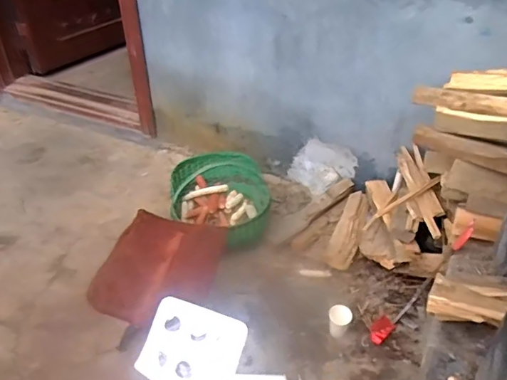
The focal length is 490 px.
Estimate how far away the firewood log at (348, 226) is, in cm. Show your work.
Edge pixels: (364, 193), (332, 267)
Real size ≈ 30.2 cm
Apparent size = √((364 − 332)² + (267 − 193)²) = 81 px
Depth = focal length × real size ÷ apparent size = 490 × 30.2 ÷ 81 = 182.7 cm
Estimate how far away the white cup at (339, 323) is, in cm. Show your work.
Edge pixels: (338, 304), (338, 337)
Real size ≈ 10.6 cm
Apparent size = 337 − 304 = 33 px
Depth = focal length × real size ÷ apparent size = 490 × 10.6 ÷ 33 = 157.4 cm
